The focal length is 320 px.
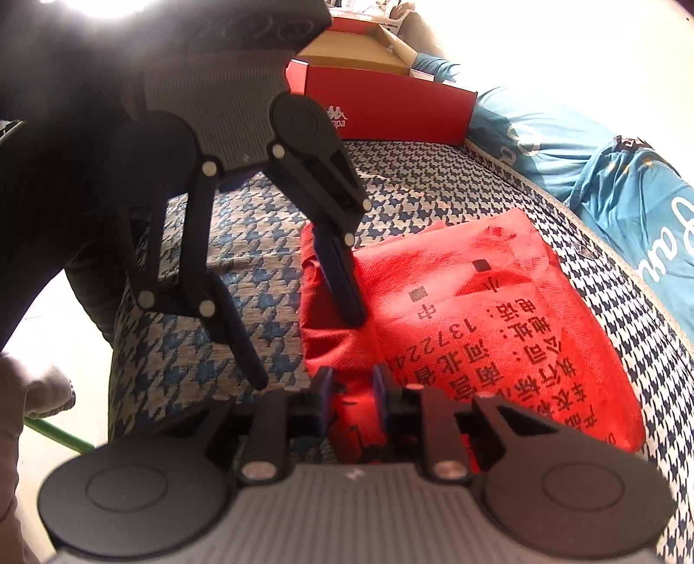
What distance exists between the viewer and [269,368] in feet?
0.55

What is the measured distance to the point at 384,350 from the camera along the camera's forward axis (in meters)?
0.18

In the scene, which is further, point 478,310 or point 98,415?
point 98,415

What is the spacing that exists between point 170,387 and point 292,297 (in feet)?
0.31

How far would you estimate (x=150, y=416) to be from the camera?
0.448ft

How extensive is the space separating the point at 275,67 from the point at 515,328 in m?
0.20

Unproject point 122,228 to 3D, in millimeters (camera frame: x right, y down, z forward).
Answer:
(-90, -28, 99)

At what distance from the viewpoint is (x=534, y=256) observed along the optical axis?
0.664 feet

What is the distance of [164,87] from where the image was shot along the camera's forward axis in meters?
0.10

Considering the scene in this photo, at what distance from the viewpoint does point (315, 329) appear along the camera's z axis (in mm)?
180

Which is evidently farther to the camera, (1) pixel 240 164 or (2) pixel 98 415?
(2) pixel 98 415

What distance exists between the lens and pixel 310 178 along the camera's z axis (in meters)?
0.16

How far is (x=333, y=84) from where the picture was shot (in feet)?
1.21

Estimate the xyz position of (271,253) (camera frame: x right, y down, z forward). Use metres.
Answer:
(-0.061, -0.035, 0.230)

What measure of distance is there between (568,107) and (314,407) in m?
0.57

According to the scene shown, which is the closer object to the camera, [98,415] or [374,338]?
[374,338]

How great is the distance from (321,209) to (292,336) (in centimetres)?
7.4

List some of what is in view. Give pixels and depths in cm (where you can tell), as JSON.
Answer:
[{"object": "red non-woven shopping bag", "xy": [498, 303], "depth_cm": 18.3}, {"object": "red shoebox", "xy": [390, 103], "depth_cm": 42.3}, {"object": "open cardboard box", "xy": [359, 47], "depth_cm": 58.1}, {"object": "blue-and-white houndstooth cushion", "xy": [243, 260], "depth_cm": 21.9}, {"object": "teal printed shirt", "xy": [628, 208]}]
